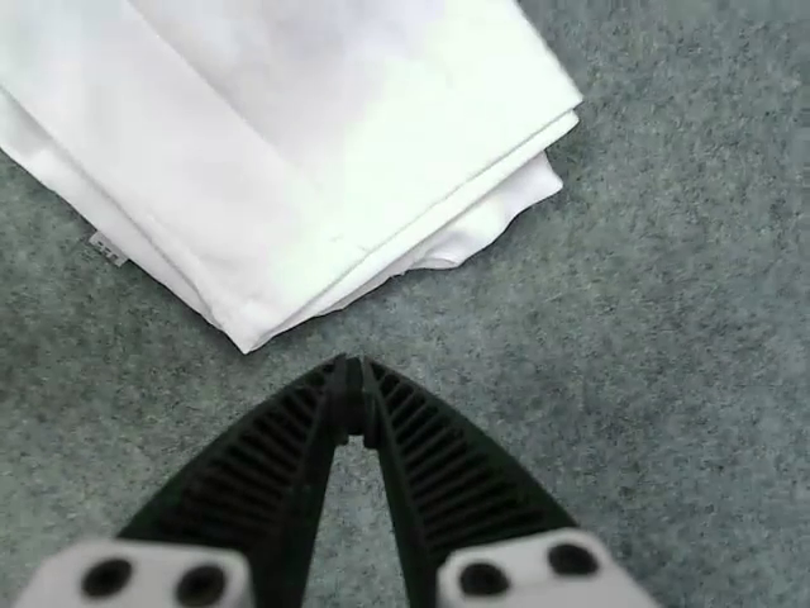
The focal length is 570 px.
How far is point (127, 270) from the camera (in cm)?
21.4
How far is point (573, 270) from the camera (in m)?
0.228
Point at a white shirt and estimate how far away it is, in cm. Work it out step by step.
Location: (290, 151)
Edge pixels: (33, 176), (557, 176)
Size in the image = 557 − 33 = 524 px
True size ≈ 17.6 cm
Distance = focal length × true size ÷ size in the image = 570 × 17.6 ÷ 524 = 19.1 cm
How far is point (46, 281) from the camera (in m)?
0.212
